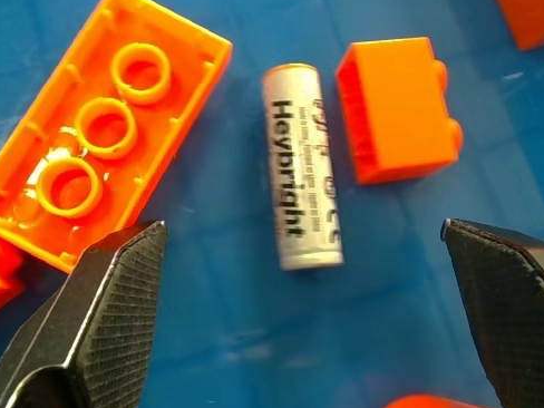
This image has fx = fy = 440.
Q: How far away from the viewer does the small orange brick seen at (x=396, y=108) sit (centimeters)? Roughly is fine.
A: Around 11 cm.
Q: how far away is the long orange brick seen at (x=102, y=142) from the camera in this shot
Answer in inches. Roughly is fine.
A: 4 in, roughly.
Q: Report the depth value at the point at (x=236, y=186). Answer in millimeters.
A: Roughly 119 mm.
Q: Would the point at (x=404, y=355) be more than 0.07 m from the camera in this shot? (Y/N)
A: Y
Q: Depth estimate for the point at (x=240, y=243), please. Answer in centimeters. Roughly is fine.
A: 12 cm or so.
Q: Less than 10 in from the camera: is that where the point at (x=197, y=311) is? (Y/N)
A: Y
